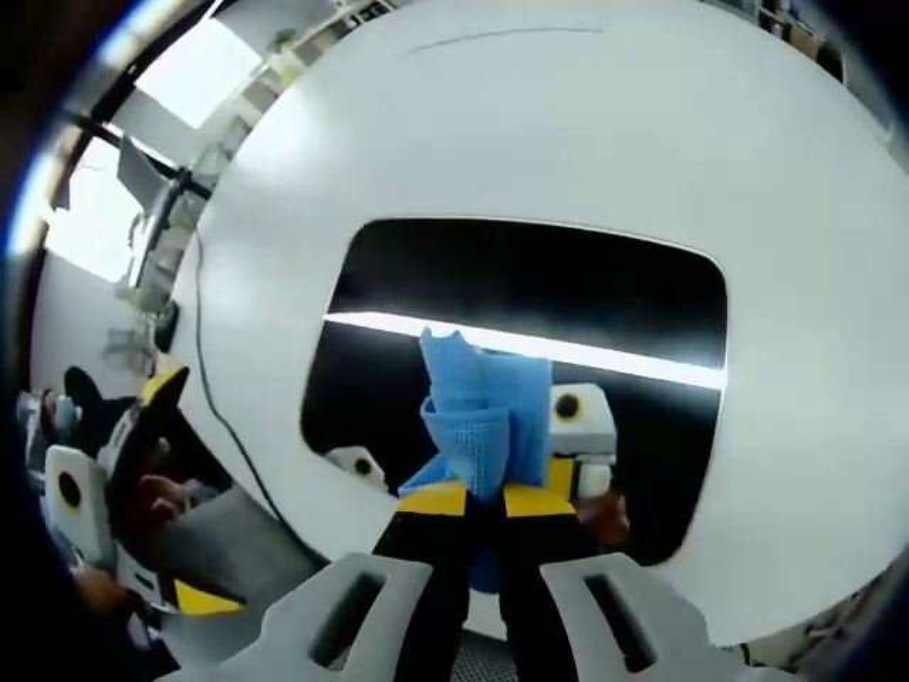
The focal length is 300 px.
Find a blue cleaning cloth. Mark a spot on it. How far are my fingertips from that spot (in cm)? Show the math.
Where the fingertips would meet: at (495, 470), depth: about 12.8 cm
Blue cleaning cloth: at (485, 412), depth: about 9.6 cm
Ahead = object depth - fingertip depth = 9.6 - 12.8 = -3.2 cm
Right of the fingertips: about -0.7 cm
Down from the fingertips: about -3.4 cm
Total distance = sqrt(ahead^2 + right^2 + down^2) = sqrt((-3.2)^2 + (-0.7)^2 + (-3.4)^2) = 4.7 cm
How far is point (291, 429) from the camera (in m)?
0.181
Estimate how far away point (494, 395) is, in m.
0.102
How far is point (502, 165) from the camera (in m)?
0.168
